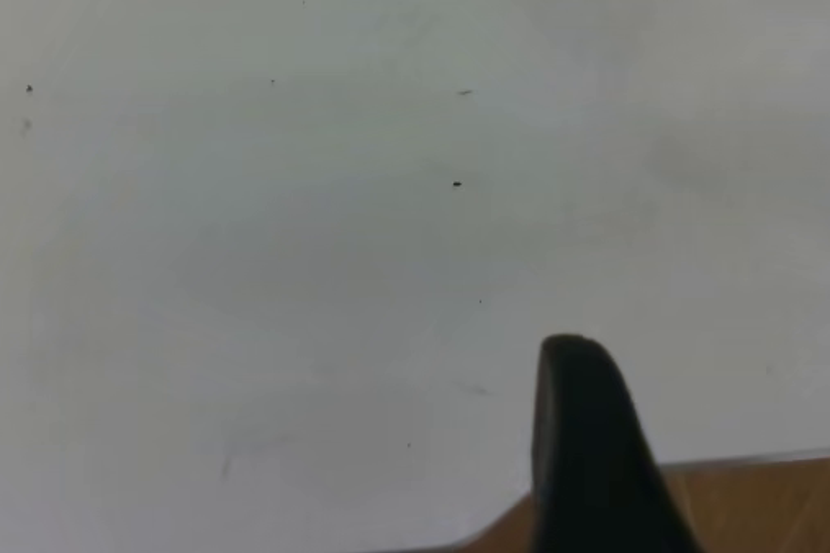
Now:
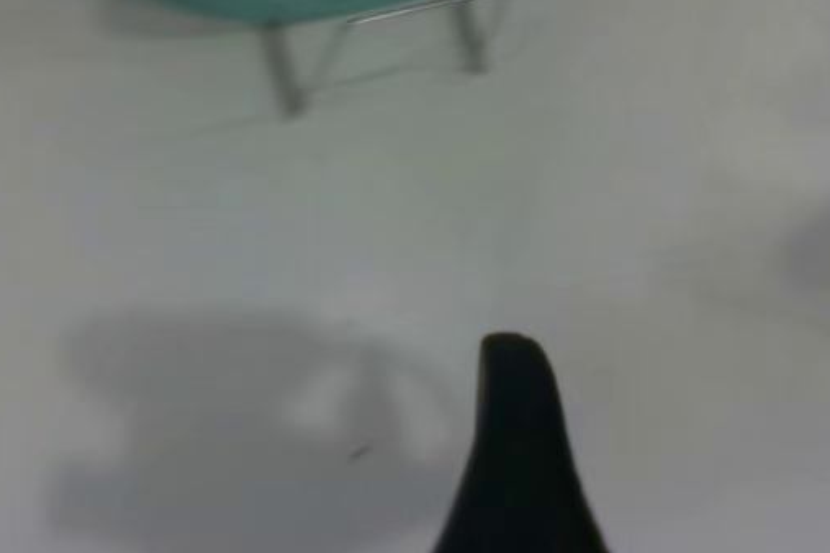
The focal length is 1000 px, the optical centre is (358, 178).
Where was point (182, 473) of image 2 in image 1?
[297, 171]
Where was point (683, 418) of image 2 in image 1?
[750, 230]
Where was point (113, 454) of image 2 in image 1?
[246, 144]
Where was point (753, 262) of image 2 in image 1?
out of view
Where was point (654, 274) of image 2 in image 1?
[738, 115]
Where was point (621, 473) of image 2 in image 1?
[683, 261]
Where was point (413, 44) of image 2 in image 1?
out of view
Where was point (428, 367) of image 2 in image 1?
[521, 142]
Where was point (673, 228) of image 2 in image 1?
[761, 84]
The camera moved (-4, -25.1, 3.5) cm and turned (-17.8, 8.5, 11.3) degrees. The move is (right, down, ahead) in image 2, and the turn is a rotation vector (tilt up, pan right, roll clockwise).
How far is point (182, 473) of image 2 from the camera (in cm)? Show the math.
Same point in image 1: (297, 171)
Lens distortion: small
With the camera's turn undone = (297, 171) rotated by (17.8, -8.5, -11.3) degrees = (106, -124)
Disparity in y = -124 - 473 = -597 px
Pixels from centre = -124 - 178 = -302 px
Depth = (focal length * move down - pixels from centre * move ahead) / disparity = (1000 * (-25.1) - (-302) * 3.5) / (-597) = (-25100 - (-1057)) / (-597) = -24043 / (-597) = 40.3 cm
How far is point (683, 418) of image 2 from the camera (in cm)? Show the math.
Same point in image 1: (750, 230)
Lens distortion: small
With the camera's turn undone = (750, 230) rotated by (17.8, -8.5, -11.3) degrees = (572, -145)
Disparity in y = -145 - 418 = -563 px
Pixels from centre = -145 - 178 = -323 px
Depth = (focal length * move down - pixels from centre * move ahead) / disparity = (1000 * (-25.1) - (-323) * 3.5) / (-563) = (-25100 - (-1130.5)) / (-563) = -23969.5 / (-563) = 42.6 cm
